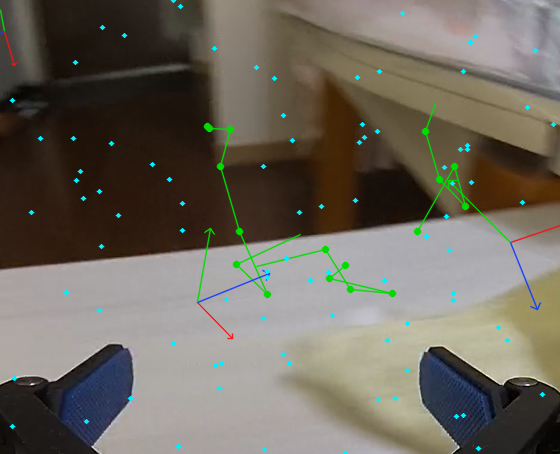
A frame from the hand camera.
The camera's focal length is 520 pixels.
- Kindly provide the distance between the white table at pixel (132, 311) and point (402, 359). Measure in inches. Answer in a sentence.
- A straight line from the white table at pixel (132, 311) to point (402, 359) would be 6.1 inches long.
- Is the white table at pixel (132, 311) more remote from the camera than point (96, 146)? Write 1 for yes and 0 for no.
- 0
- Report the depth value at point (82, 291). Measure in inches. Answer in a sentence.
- Judging by eye, point (82, 291) is 12.2 inches from the camera.
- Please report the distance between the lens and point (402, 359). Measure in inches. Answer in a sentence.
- From the viewpoint of this photo, point (402, 359) is 10.0 inches away.
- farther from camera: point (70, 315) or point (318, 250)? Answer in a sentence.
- Of point (70, 315) and point (318, 250), the more distant from the viewpoint is point (318, 250).
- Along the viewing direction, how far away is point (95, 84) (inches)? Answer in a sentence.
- Seen from the camera, point (95, 84) lies at a depth of 119.7 inches.
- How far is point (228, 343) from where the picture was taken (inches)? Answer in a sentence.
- The distance between the lens and point (228, 343) is 10.6 inches.
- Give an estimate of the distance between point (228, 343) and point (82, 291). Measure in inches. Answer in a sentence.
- From point (228, 343) to point (82, 291) it is 4.2 inches.
